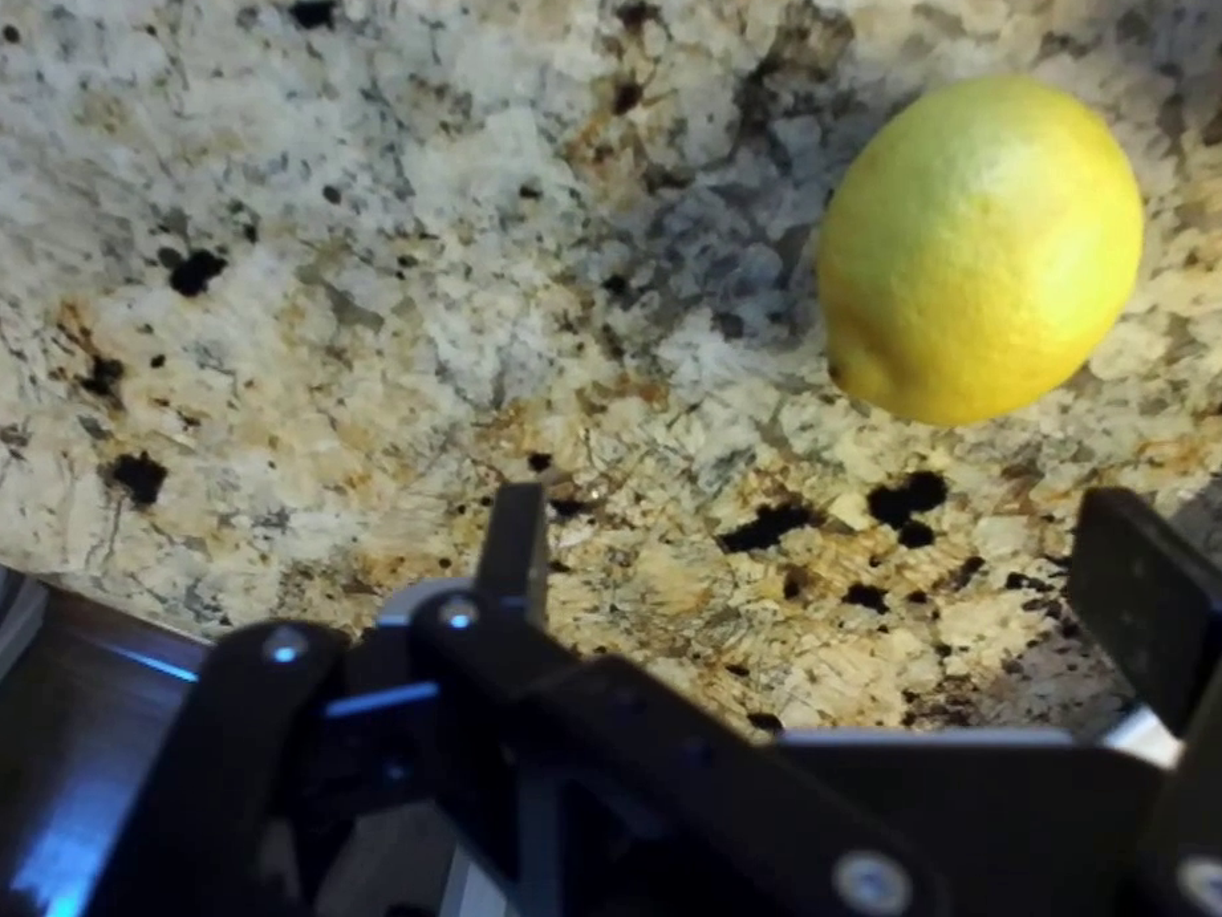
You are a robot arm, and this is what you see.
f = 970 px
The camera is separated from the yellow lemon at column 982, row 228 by 17.1cm.
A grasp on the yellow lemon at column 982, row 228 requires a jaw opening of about 5.9cm.
